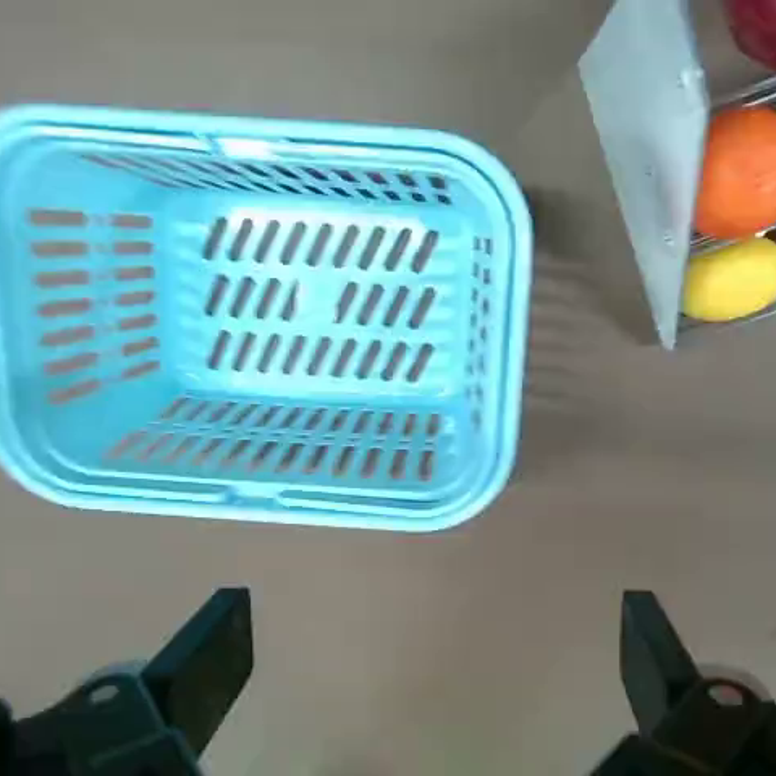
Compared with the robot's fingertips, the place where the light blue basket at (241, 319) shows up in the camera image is higher.
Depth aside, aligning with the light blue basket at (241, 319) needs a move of 196 millimeters to the left and 68 millimeters up.
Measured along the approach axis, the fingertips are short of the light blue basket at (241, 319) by 388 millimeters.
